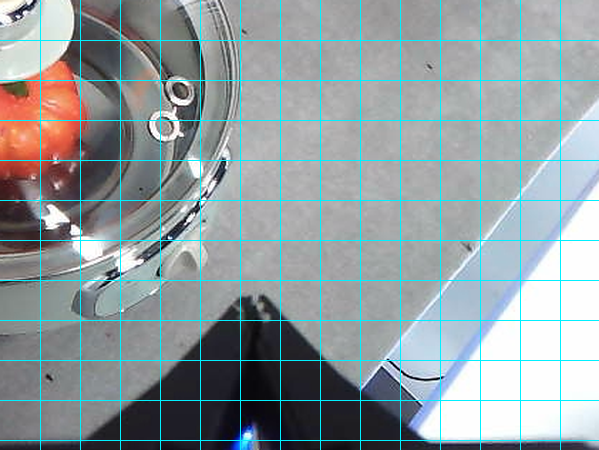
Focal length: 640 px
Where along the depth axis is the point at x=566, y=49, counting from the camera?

61.5 centimeters

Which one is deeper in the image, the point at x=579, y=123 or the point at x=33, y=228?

the point at x=579, y=123

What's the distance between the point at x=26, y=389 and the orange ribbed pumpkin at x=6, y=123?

17.3 centimeters

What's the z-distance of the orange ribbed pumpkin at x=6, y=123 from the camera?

33.3 centimeters

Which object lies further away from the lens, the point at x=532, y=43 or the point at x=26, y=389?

the point at x=532, y=43

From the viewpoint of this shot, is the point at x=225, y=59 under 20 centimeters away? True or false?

false

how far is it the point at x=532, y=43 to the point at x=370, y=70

16.8 centimeters

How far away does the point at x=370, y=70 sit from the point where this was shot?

54.9 centimeters

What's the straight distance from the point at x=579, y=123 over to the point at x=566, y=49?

7.8 centimeters

